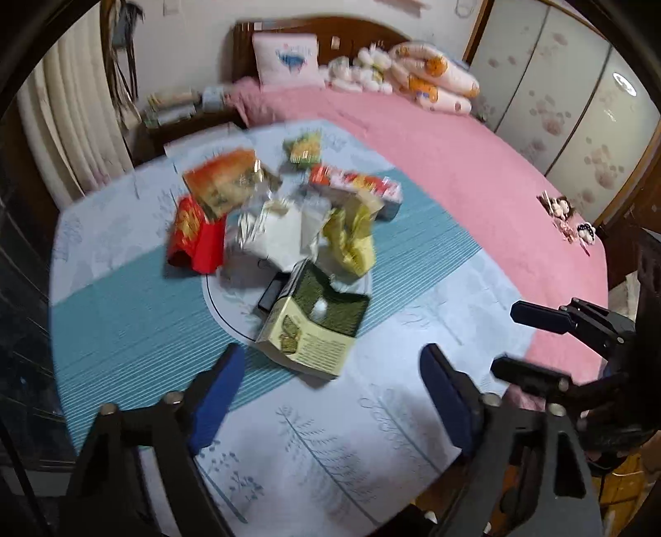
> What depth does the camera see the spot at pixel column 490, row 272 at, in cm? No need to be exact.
36 centimetres
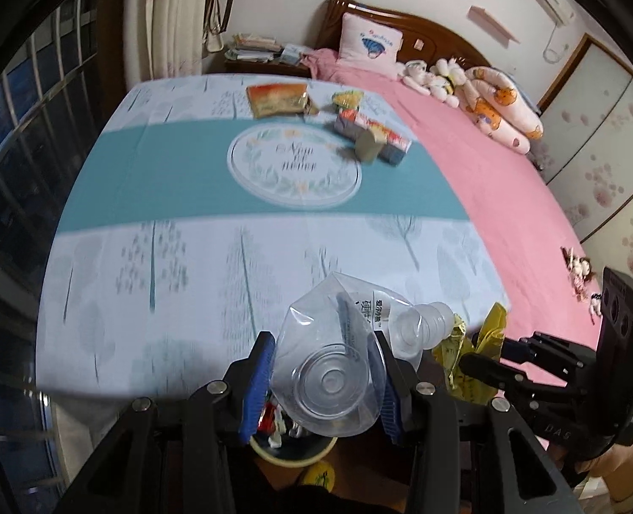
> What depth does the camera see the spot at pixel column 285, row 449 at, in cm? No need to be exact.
60 centimetres
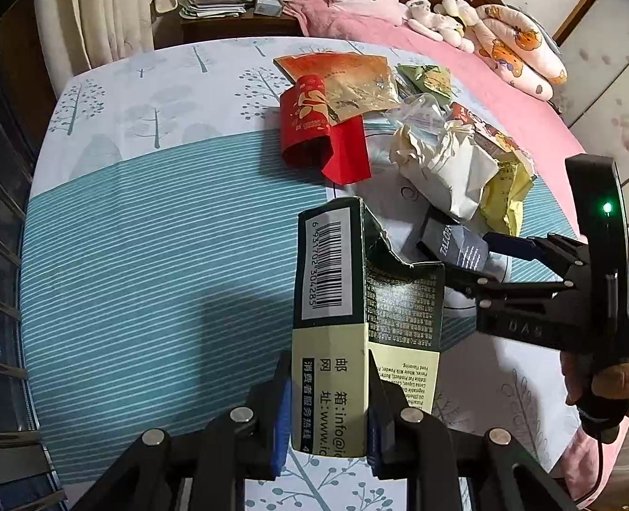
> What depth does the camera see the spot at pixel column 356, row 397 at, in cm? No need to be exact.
8 centimetres
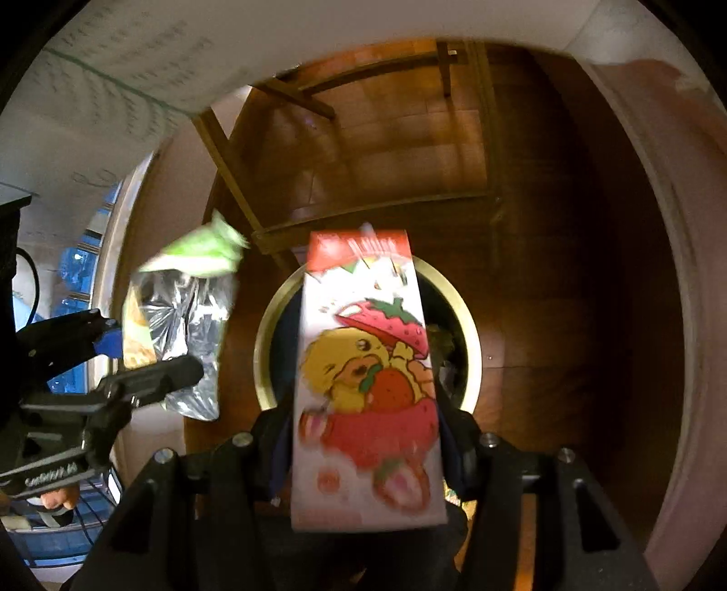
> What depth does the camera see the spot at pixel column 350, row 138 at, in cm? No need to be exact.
59 centimetres
